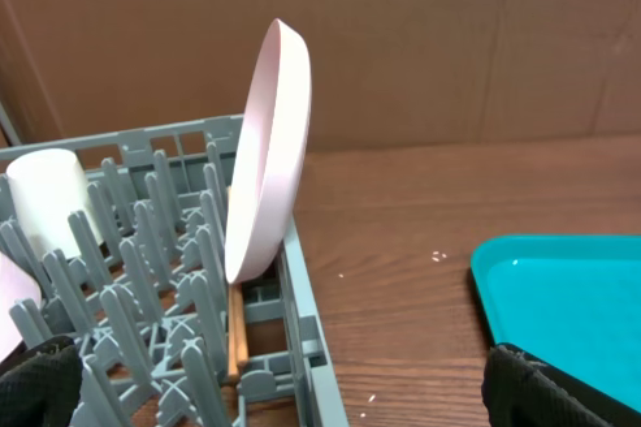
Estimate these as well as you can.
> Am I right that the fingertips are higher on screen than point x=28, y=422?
Yes.
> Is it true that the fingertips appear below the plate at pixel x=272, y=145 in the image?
Yes.
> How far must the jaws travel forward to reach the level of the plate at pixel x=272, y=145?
0.140 m.
